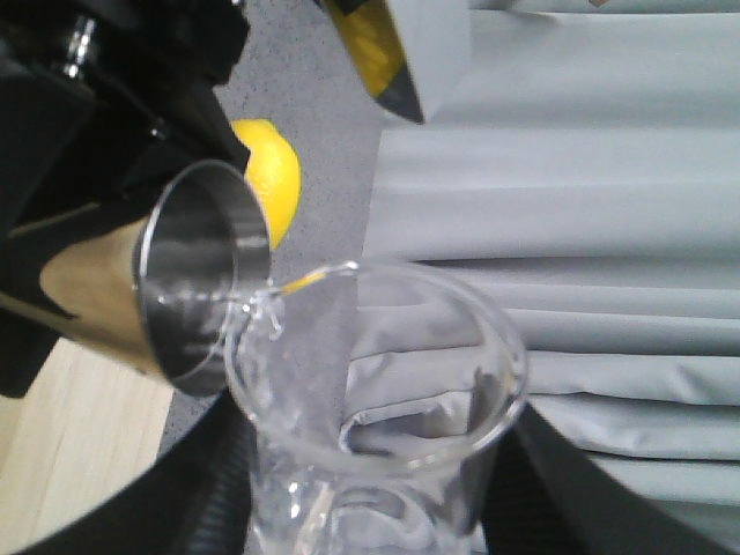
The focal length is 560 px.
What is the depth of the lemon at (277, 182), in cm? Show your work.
True size ≈ 5.9 cm
Edges: (255, 119), (291, 222)
Apparent size = √((291 − 255)² + (222 − 119)²) = 109 px
Depth = focal length × true size / apparent size = 560 × 5.9 / 109 = 30.3 cm
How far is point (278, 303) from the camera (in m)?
0.100
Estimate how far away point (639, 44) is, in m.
0.674
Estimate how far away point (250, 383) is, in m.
0.096
